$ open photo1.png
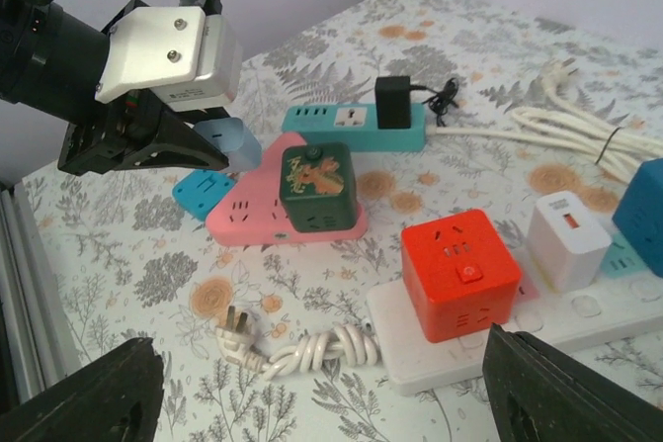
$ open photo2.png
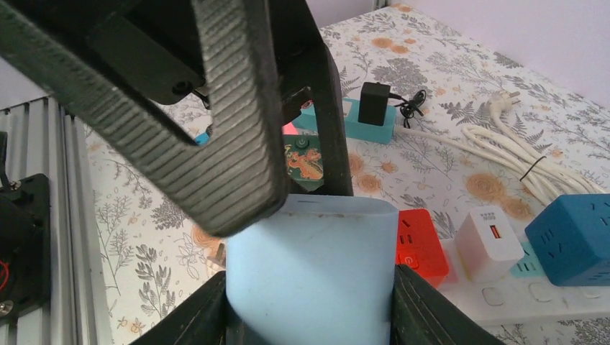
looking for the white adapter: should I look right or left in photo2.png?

right

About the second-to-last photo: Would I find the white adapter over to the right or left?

right

